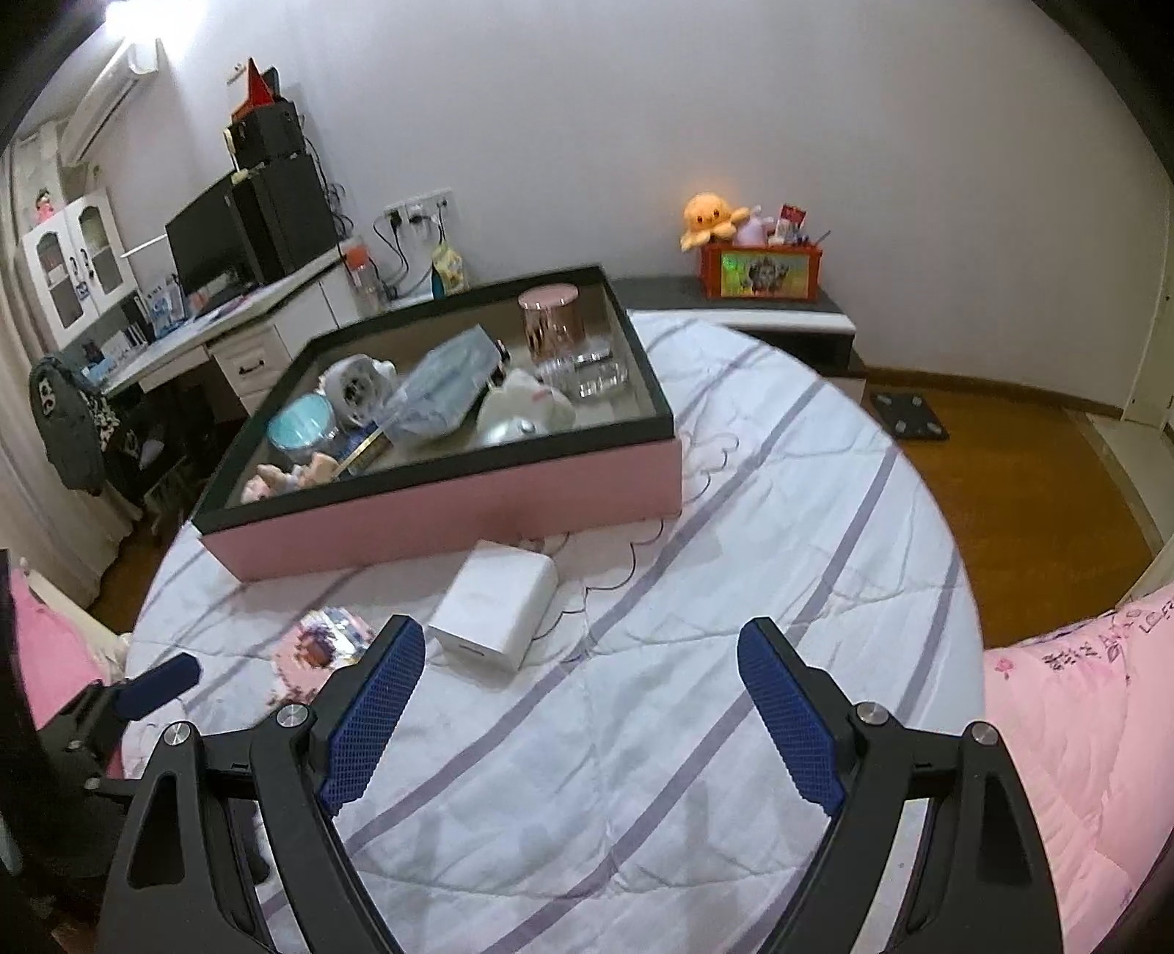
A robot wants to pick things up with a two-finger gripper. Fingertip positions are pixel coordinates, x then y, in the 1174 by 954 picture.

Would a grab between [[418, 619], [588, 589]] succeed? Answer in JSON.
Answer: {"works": true}

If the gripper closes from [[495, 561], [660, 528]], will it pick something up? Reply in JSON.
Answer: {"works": false, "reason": "finger_hits_object"}

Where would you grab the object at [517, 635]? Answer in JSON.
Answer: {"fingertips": [[434, 599], [569, 619]]}

